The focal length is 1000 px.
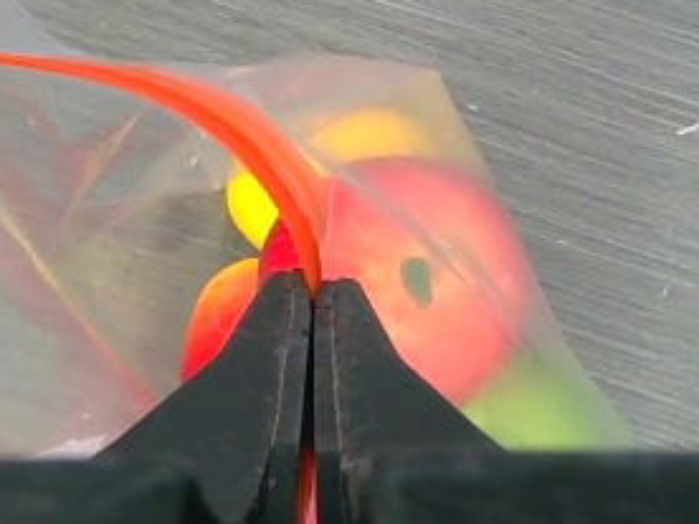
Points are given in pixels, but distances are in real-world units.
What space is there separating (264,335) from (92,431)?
29.1cm

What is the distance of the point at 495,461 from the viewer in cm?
3.6

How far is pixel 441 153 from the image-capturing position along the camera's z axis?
15.68 inches

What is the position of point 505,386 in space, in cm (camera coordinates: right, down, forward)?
(5.9, 4.7, 38.8)

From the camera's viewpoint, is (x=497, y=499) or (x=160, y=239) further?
(x=160, y=239)

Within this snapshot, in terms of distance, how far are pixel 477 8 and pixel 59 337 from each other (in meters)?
0.216

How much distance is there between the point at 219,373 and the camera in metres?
0.104

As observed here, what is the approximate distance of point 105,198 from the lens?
399 millimetres

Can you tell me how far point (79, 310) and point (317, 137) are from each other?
0.117 meters

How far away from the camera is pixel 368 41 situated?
0.405 meters

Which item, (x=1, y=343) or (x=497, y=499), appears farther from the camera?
(x=1, y=343)

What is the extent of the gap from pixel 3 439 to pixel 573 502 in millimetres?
384

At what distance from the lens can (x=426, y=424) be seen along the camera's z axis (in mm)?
91

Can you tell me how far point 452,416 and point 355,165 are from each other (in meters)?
0.306

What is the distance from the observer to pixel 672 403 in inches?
15.14

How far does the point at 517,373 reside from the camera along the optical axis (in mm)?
388

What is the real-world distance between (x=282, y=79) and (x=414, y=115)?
2.18 inches

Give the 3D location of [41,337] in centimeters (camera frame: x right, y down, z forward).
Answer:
(-12.1, 3.0, 39.3)

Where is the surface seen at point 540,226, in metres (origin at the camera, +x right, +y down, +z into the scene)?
(0.075, -0.014, 0.395)

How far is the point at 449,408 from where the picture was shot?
3.73 inches
